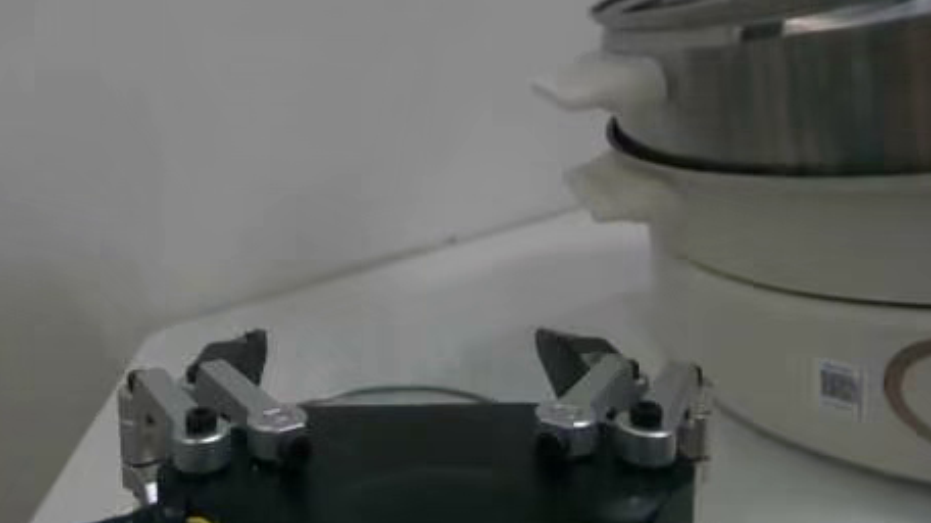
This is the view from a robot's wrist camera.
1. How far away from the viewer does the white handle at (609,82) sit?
Somewhere near 31.2 cm.
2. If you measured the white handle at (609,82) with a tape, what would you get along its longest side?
Around 5.7 cm long.
